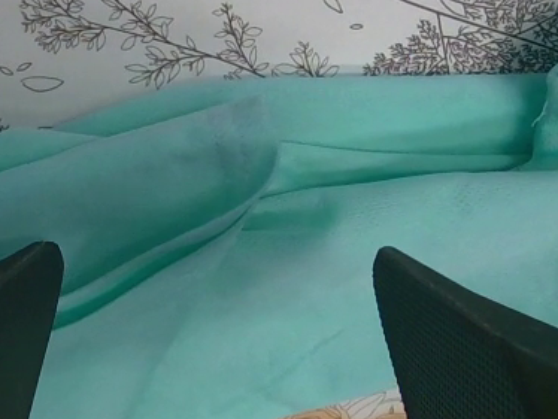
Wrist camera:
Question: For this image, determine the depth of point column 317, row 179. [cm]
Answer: approximately 18.9 centimeters

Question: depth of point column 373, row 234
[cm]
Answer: approximately 18.1 centimeters

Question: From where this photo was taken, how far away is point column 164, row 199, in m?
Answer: approximately 0.166 meters

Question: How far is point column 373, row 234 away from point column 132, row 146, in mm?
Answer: approximately 77 millimeters

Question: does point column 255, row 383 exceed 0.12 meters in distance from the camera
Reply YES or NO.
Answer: YES

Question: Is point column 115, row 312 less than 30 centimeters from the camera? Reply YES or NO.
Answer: YES

